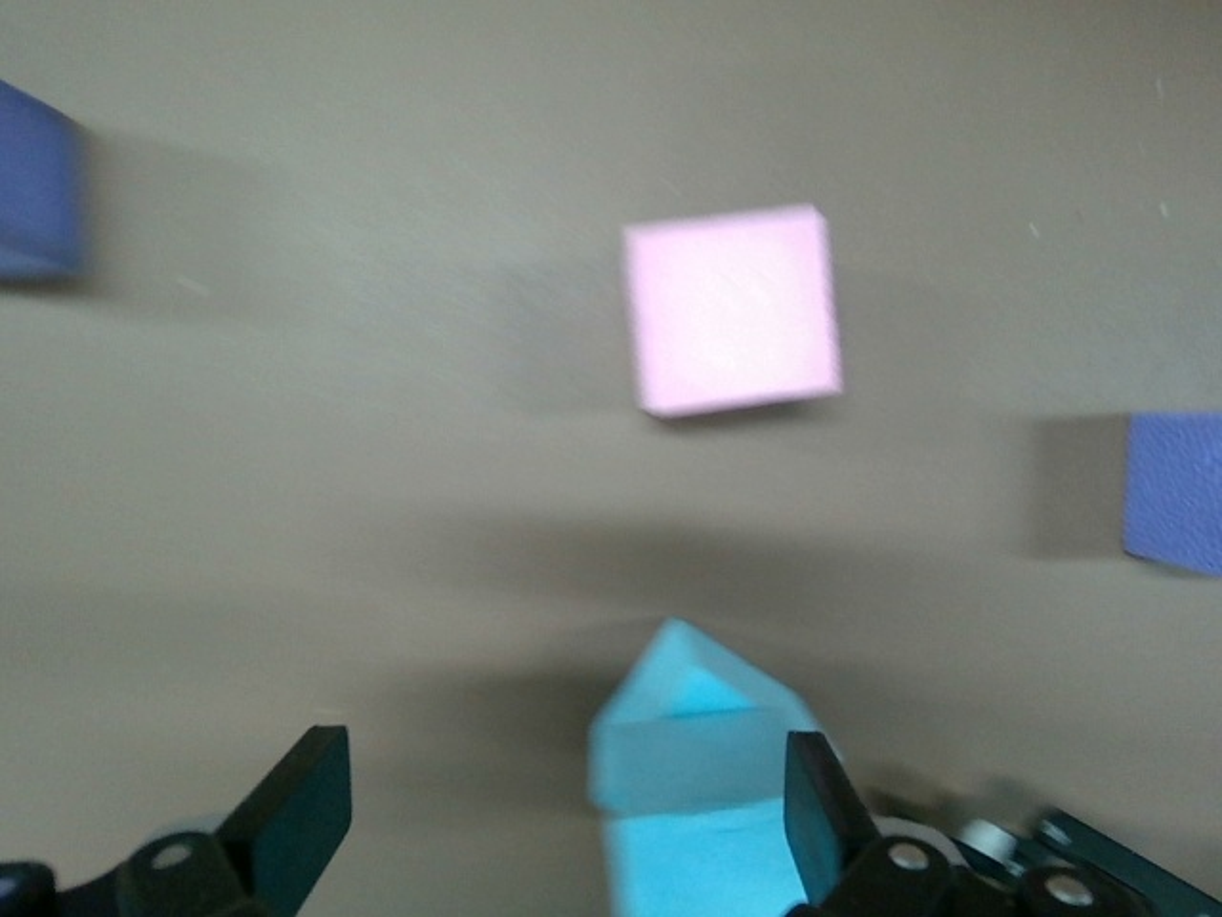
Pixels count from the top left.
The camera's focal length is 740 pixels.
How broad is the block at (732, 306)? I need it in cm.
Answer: about 6.7 centimetres
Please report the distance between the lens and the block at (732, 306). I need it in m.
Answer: about 0.242 metres
